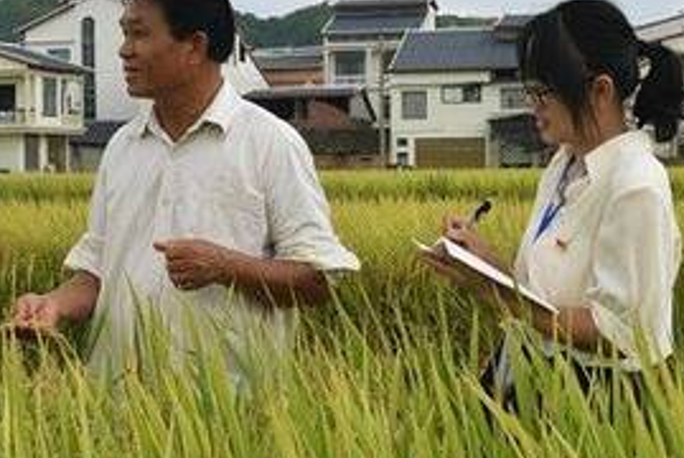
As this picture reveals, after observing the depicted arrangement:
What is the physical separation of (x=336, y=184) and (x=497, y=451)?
12539 mm

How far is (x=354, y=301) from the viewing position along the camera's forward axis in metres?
5.14

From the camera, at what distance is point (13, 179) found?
17.1 m

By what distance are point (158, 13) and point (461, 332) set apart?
2644 mm

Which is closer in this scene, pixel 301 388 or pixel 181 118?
pixel 301 388

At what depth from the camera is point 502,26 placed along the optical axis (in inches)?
1814

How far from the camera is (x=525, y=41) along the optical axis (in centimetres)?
245

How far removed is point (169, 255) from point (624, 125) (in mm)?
854

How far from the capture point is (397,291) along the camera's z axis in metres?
5.23

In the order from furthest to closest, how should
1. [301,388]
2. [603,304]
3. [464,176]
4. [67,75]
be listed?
1. [67,75]
2. [464,176]
3. [603,304]
4. [301,388]

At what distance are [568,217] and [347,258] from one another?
1.64 ft

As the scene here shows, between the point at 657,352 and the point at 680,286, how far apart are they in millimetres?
3321

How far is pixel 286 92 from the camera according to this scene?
46.8 metres

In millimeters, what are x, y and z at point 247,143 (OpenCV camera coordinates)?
(-193, -175, 2771)

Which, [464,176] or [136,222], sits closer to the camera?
[136,222]

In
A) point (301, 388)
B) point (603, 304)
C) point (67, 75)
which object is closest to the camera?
point (301, 388)

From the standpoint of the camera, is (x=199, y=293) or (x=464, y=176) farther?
(x=464, y=176)

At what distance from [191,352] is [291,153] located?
0.74m

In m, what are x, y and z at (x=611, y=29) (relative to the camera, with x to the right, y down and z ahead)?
(0.46, -0.35, 2.42)

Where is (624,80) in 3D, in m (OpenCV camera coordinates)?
(0.49, -0.26, 2.44)

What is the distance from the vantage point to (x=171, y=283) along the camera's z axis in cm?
271

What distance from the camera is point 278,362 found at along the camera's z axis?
6.74 feet

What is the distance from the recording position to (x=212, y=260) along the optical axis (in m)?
2.57
